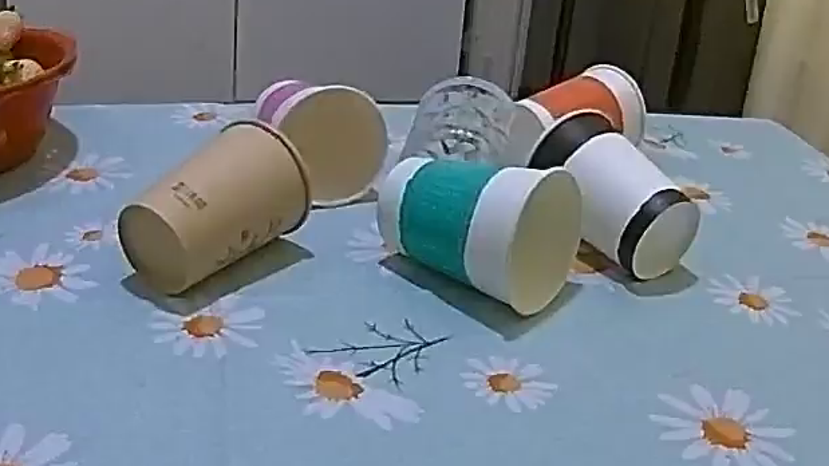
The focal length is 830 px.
A vertical partition drawn in the image halfway between the teal-banded cup near (485, 226) and the tan cup near (240, 190) splits the picture in two. Which part holds the teal-banded cup near (485, 226): right or left?
right
Using pixel coordinates with the origin at the top-left corner, does the tan cup near (240, 190) have a larger x value than the teal-banded cup near (485, 226)?
no
